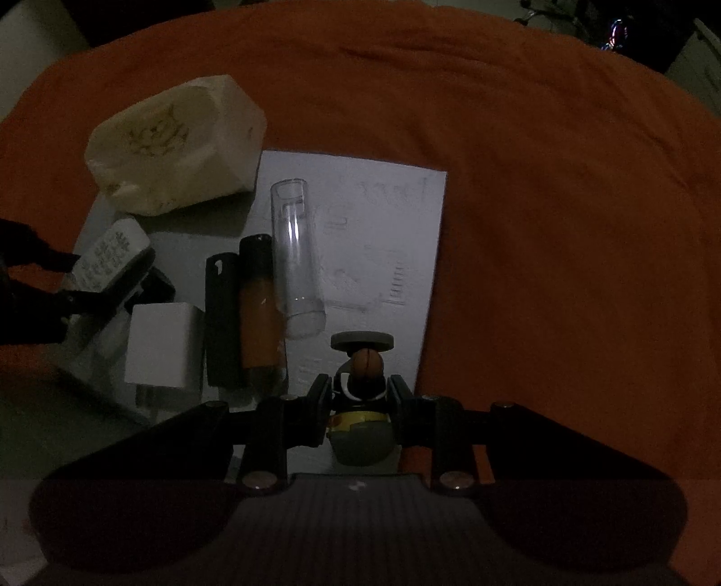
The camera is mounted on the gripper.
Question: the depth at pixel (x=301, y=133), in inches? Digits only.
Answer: 12.1

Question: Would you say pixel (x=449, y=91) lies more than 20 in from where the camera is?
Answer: No

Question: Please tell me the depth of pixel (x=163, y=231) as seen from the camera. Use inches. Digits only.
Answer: 9.8

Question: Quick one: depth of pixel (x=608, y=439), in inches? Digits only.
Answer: 8.4

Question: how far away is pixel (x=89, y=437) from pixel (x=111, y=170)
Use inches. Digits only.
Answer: 9.5

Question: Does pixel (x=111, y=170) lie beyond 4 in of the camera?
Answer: Yes

